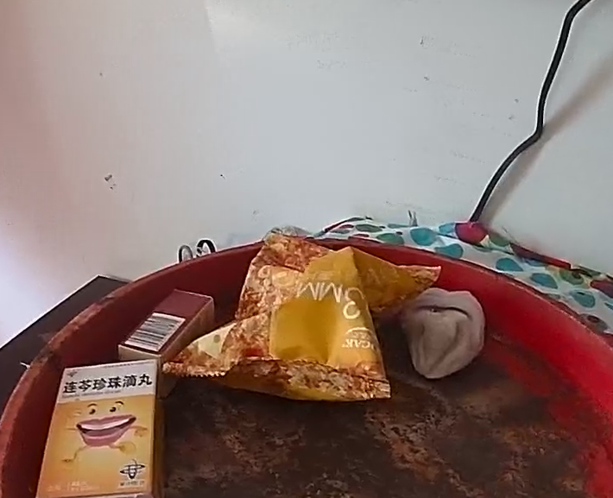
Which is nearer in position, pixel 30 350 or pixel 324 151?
pixel 324 151

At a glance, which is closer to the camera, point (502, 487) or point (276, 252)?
point (502, 487)

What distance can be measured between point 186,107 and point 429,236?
29.6 centimetres

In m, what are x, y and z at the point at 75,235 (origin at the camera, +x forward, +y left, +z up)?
(0.721, 0.332, 0.035)

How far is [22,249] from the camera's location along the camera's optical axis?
0.80 metres

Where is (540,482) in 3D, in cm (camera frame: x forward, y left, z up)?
(22.0, -11.3, -10.8)

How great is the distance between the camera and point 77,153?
658 mm

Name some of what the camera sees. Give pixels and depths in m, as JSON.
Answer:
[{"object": "yellow medicine box", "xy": [104, 452], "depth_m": 0.196}, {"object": "rolled grey sock", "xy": [445, 331], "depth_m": 0.283}, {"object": "small brown box", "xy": [168, 327], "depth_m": 0.281}, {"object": "yellow snack bag", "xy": [315, 327], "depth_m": 0.253}]

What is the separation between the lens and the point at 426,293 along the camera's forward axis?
0.31 metres

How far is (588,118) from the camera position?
1.281ft

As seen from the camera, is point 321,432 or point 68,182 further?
point 68,182

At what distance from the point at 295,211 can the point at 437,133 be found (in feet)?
0.56

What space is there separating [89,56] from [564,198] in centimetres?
54.7

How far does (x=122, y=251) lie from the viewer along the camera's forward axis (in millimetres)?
692

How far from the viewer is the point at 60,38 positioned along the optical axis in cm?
59.8

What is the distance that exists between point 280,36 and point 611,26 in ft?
0.96

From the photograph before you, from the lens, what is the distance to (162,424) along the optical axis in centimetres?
23.9

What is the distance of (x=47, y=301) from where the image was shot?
0.82 metres
